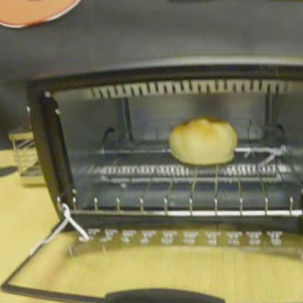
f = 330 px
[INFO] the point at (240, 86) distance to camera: 0.261 meters
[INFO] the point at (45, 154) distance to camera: 0.310 meters
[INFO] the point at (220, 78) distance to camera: 0.257 meters
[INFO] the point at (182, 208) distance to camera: 0.319 meters
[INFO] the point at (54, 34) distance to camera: 0.685 meters
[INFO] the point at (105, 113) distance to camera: 0.441 meters
